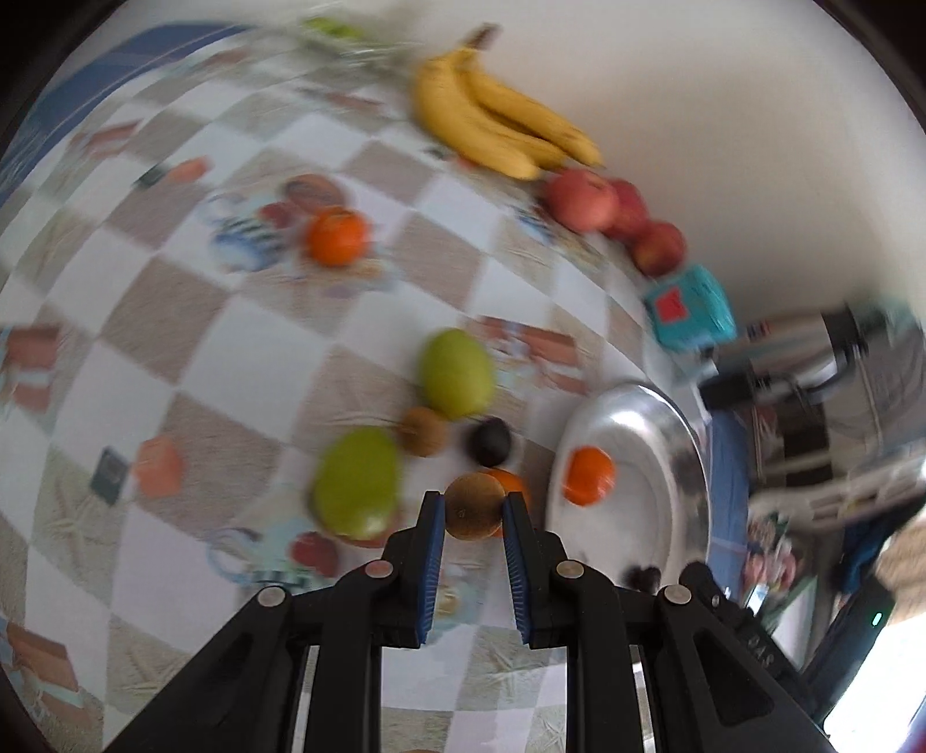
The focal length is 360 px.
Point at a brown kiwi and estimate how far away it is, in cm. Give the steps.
Position in the image: (474, 497)
Edges: (474, 472), (474, 539)
Apparent size = 539 - 472 = 67 px
Physical size ≈ 2.5 cm
Depth = focal length · physical size / apparent size = 360 · 2.5 / 67 = 13.4 cm
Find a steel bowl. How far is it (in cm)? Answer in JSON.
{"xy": [654, 519], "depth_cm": 28.8}
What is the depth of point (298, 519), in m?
0.150
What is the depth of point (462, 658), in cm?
17.0
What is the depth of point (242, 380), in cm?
15.2
